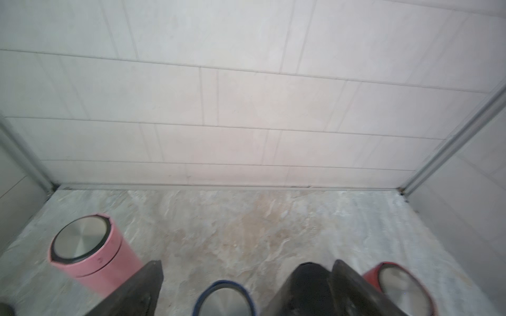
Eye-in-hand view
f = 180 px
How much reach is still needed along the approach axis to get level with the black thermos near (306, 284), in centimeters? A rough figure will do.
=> Something like 5 centimeters.
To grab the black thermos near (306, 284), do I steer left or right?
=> Pretty sure it's right.
